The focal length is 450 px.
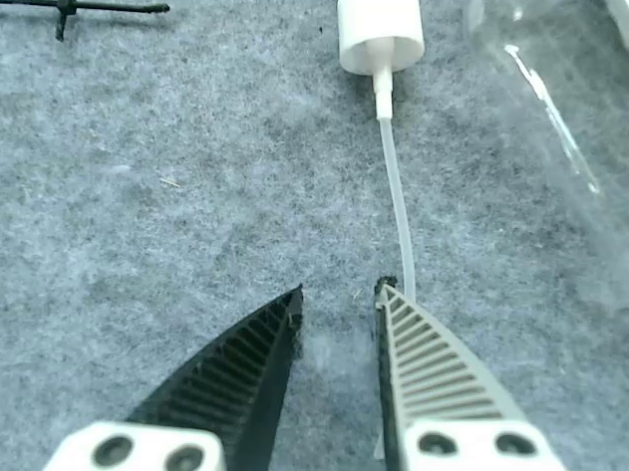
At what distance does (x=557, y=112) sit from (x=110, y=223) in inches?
5.35

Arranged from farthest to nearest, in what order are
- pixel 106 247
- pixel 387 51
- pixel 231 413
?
pixel 106 247
pixel 387 51
pixel 231 413

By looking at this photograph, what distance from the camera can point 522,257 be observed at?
12.5 centimetres

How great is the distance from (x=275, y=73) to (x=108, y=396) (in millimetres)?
111

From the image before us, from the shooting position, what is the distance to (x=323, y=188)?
5.23 inches

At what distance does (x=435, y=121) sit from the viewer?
130mm

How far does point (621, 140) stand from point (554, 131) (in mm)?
18

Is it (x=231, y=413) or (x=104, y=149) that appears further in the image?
(x=104, y=149)

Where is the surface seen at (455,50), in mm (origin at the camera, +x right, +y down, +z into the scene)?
(40, -53, 130)

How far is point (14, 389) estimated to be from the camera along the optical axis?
14.3 centimetres

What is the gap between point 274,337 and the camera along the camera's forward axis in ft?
0.36

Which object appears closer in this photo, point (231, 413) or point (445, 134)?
point (231, 413)

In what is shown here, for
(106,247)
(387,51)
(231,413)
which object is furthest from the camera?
(106,247)

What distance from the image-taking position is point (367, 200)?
13.1cm

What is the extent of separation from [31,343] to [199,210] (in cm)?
6.9

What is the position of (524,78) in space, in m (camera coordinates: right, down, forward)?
(0.059, -0.044, 0.127)

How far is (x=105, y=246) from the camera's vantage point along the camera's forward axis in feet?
0.46

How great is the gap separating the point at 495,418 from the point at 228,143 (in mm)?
102

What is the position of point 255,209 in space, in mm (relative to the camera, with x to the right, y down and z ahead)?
(-18, -8, 135)

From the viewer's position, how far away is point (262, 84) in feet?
0.45

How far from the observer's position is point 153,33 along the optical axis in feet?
0.47

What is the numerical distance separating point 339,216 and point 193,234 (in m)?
0.04

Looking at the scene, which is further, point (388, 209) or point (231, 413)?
point (388, 209)
